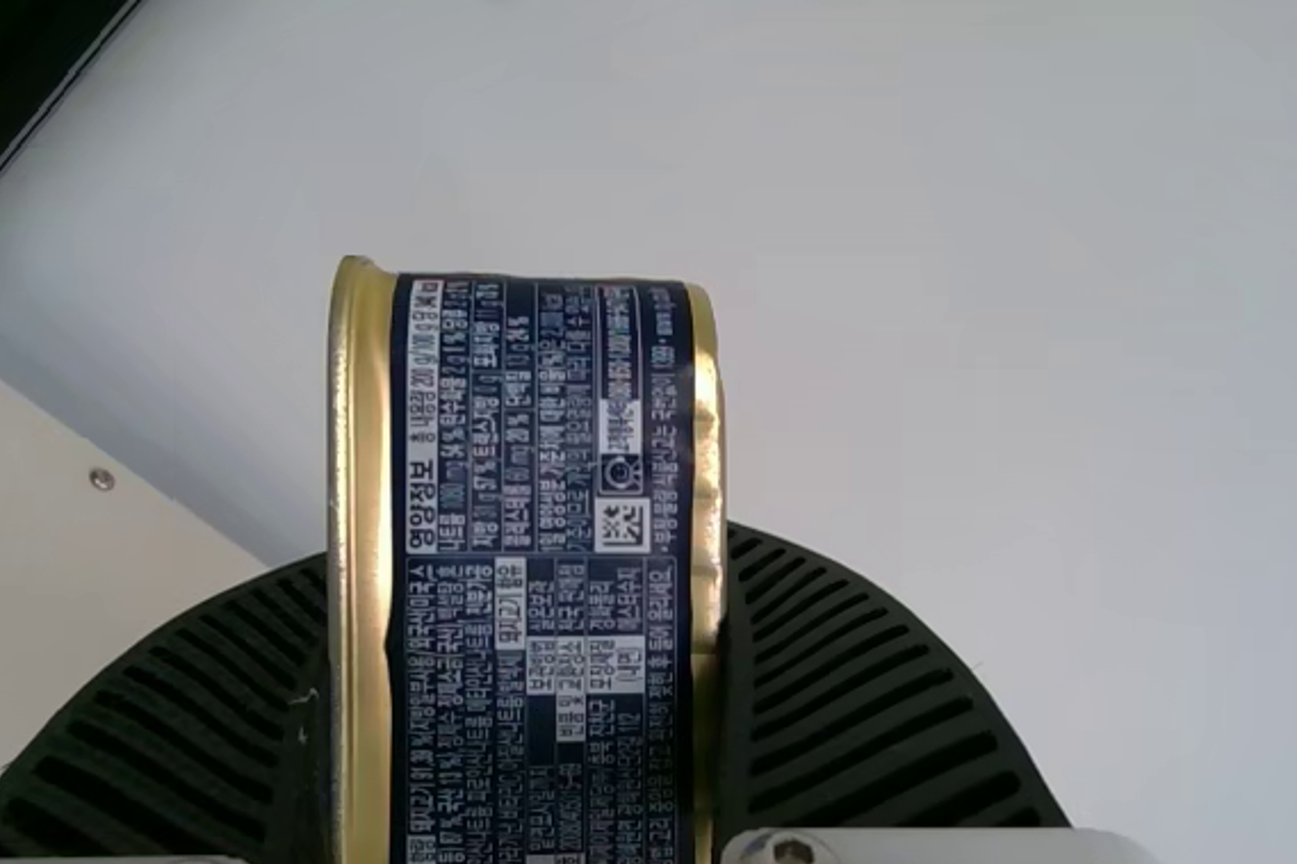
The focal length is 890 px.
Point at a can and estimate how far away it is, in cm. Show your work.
Pixel: (527, 523)
Endpoints: (331, 613), (723, 613)
Size in the image = 723 − 331 = 392 px
Real size ≈ 4.6 cm
Depth = focal length × real size / size in the image = 890 × 4.6 / 392 = 10.4 cm
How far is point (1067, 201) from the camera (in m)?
0.510
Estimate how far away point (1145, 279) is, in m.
0.540
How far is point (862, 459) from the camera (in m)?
0.622
